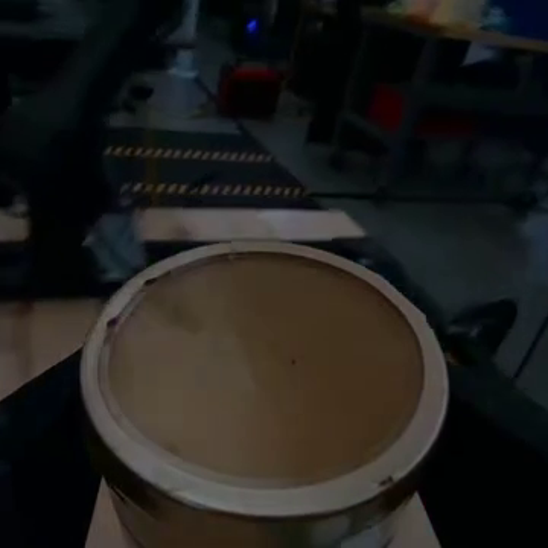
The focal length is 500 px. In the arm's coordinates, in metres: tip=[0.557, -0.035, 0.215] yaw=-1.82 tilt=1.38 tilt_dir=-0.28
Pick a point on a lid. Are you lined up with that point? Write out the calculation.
Lid: pixel (268, 366)
Spot straight below the gripper: (260, 360)
Offset right in the picture ≈ -0.001 m
Offset up in the picture ≈ -0.012 m
Picture right, in the arm's axes = (cos(yaw), sin(yaw)) = (cos(-1.82), sin(-1.82)) = (-0.247, -0.969)
Picture up, in the arm's axes = (-sin(yaw), cos(yaw)) = (0.969, -0.247)
Move = offset right × picture right + offset up × picture up = -0.001 × (-0.247, -0.969) + (-0.012) × (0.969, -0.247) = (-0.011, 0.004) m
Goal = tip + move = (0.557, -0.035) + (-0.011, 0.004) = (0.546, -0.031) m
Length of the move = √((-0.011)² + 0.004²) = 0.012 m
Lined up (within 0.02 m)? 0.012 < 0.02, so yes
